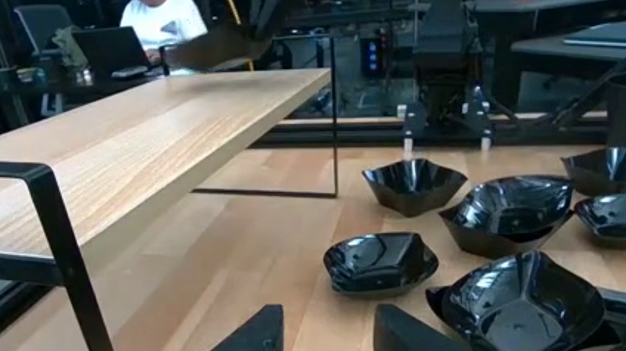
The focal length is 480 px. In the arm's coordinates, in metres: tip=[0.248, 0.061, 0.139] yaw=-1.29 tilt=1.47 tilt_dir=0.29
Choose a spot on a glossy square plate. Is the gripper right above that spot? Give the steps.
Glossy square plate: pixel (412, 185)
Going straight down, the gripper lands: below the picture
Gap right in the picture ≈ 0.111 m
Gap up in the picture ≈ 0.395 m
Picture right, in the arm's axes = (cos(yaw), sin(yaw)) = (cos(-1.29), sin(-1.29)) = (0.277, -0.961)
Picture up, in the arm's axes = (-sin(yaw), cos(yaw)) = (0.961, 0.277)
Move = gap right · picture right + gap up · picture up = 0.111 · (0.277, -0.961) + 0.395 · (0.961, 0.277) = (0.410, 0.003) m
New position = tip + move = (0.248, 0.061) + (0.410, 0.003) = (0.658, 0.064) m
Length of the move = √(0.410² + 0.003²) = 0.410 m
Lined up (within 0.02 m)? 0.410 ≥ 0.02, so no
